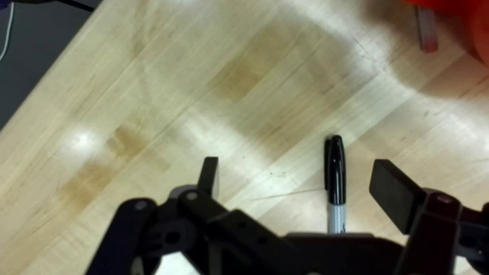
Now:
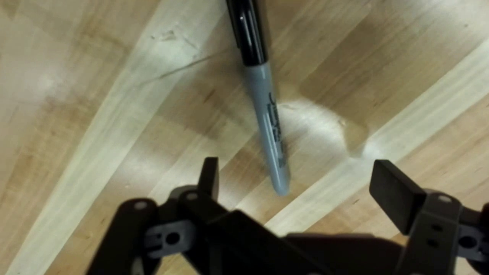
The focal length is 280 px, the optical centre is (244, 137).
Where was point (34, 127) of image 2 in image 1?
hidden
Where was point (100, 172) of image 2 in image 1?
hidden
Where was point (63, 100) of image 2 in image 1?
hidden
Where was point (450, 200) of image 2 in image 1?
on the gripper
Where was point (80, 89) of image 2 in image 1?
hidden
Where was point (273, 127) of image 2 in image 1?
hidden
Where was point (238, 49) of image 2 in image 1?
[325, 190]
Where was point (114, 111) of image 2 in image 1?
hidden
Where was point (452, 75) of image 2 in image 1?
hidden
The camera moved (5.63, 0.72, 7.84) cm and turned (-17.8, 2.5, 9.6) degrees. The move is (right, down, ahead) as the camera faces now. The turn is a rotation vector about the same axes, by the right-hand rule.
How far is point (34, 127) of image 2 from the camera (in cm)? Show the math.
Match in image 1: hidden, so can't triangulate
Depth by eye ≈ 17.1 cm
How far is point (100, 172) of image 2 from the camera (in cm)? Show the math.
Match in image 1: hidden, so can't triangulate
Depth by eye ≈ 18.5 cm
